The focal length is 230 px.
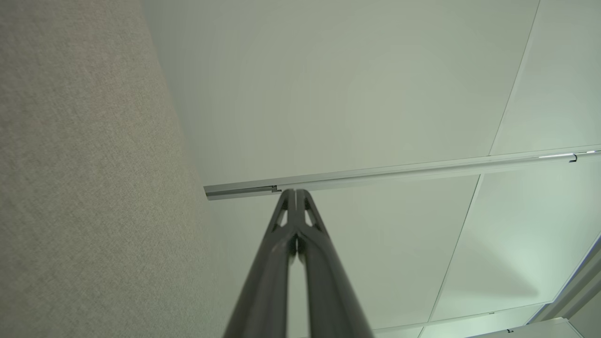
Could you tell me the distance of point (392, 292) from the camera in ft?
3.886

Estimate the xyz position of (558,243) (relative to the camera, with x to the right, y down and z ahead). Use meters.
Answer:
(1.376, 0.358, 1.155)

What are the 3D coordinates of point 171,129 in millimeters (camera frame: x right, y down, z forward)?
(-195, -72, 339)

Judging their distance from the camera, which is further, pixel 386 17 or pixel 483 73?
pixel 483 73

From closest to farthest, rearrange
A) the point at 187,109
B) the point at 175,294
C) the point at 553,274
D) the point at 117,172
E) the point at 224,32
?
the point at 117,172 < the point at 175,294 < the point at 224,32 < the point at 187,109 < the point at 553,274

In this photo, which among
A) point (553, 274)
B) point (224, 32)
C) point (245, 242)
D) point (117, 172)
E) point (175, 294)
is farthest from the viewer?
point (553, 274)

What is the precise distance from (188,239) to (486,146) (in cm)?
97.8

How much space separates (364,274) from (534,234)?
0.877 metres

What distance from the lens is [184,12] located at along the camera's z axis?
0.528m

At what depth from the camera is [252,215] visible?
847 mm

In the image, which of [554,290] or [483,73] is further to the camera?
[554,290]

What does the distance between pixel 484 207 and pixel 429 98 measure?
59.3 centimetres

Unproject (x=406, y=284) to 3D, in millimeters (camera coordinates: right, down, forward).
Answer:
(538, 552, 1165)

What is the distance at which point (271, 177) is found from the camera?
77.9cm

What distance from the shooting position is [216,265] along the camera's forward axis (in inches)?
17.53

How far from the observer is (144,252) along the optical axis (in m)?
0.234

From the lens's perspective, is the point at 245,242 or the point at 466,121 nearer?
the point at 466,121

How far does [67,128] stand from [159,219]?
13.7 cm

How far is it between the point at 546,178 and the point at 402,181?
26.27 inches

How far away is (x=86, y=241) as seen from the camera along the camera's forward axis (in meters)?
0.167

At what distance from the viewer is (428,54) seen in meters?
0.641

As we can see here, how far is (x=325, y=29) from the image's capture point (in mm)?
583

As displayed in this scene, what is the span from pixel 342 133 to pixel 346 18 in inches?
12.07
